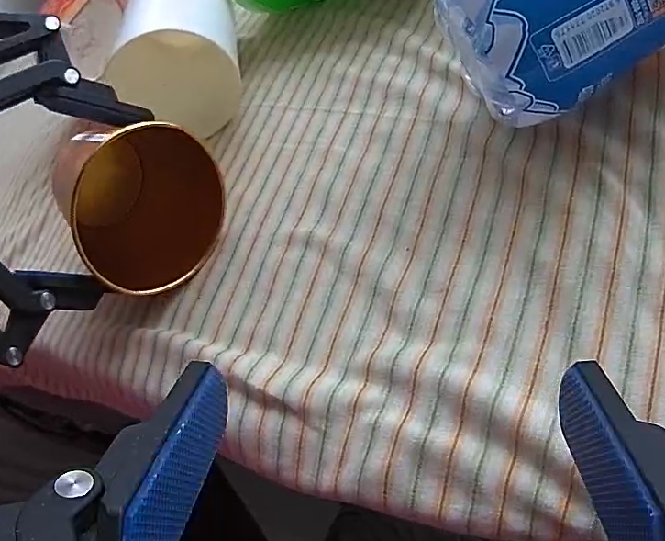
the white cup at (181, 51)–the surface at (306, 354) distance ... 158 millimetres.
